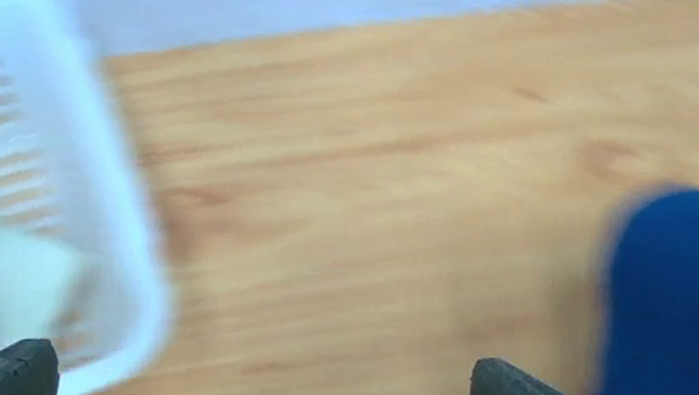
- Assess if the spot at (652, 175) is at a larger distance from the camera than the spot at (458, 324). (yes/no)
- Yes
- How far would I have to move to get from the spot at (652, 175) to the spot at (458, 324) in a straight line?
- It comes to 19 cm.
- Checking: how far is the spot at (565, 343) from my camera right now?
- The camera is 46 cm from the spot at (565, 343).
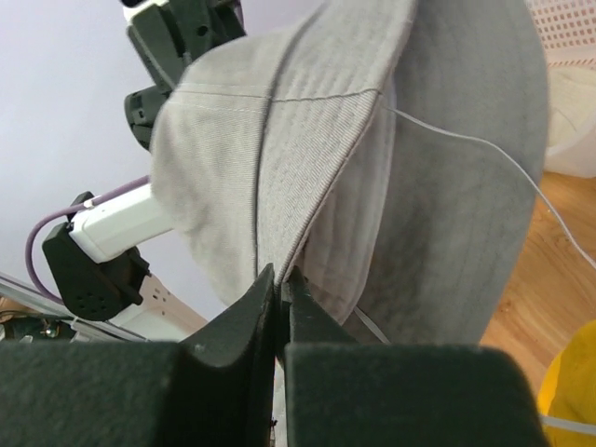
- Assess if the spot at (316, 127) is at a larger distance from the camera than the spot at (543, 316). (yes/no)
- No
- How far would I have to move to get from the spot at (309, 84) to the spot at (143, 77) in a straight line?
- It comes to 64 cm.
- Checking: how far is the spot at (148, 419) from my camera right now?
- The camera is 3 cm from the spot at (148, 419).
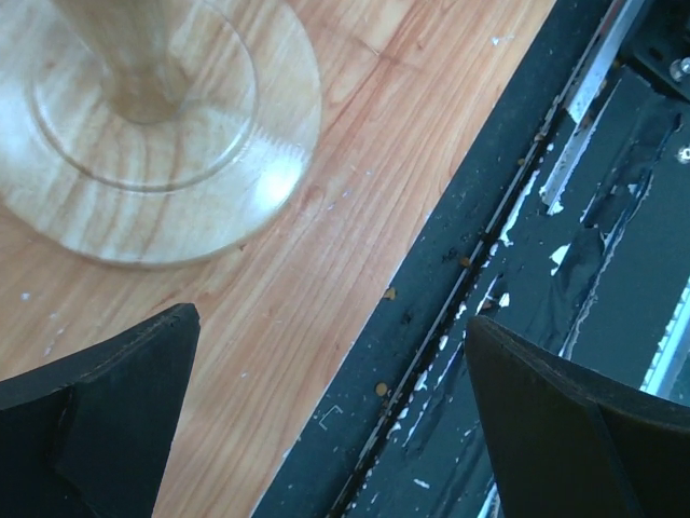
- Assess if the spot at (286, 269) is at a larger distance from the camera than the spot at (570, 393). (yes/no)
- Yes
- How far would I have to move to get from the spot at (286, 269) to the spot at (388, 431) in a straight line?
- It comes to 10 cm.
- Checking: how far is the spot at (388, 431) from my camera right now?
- The camera is 24 cm from the spot at (388, 431).
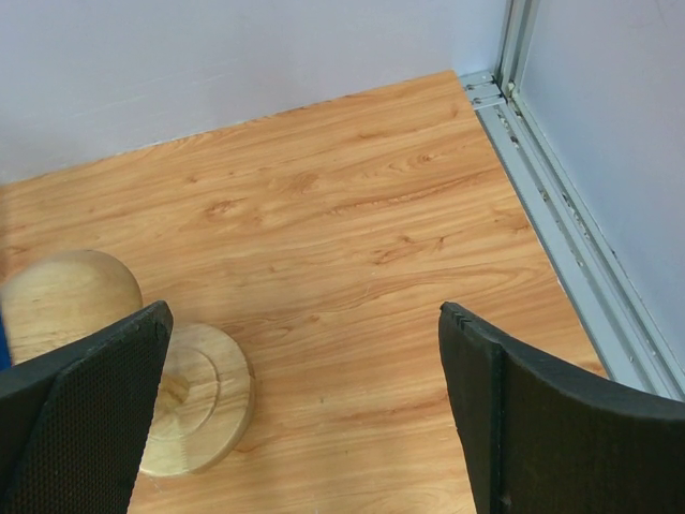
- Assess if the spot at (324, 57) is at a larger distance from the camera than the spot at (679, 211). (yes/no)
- Yes
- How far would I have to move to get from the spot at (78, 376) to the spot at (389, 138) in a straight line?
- It comes to 57 cm.
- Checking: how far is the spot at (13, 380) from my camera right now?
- The camera is 8 cm from the spot at (13, 380).
